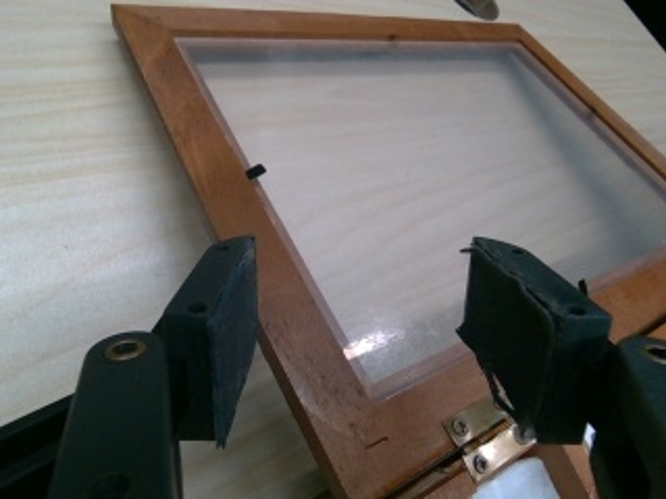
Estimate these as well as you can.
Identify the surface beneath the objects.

A pale, wood-grain surface

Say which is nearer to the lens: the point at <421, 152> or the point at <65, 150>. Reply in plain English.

The point at <65, 150> is closest.

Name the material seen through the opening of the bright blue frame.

The frame is brown, not blue; its panel looks like clear plastic or glass.

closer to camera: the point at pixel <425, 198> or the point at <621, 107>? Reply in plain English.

The point at pixel <425, 198>.

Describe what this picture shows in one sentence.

Two dark gripper fingers are held over a hinged brown wooden frame with a clear panel, which rests on a pale wood-grain surface.

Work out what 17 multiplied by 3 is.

51

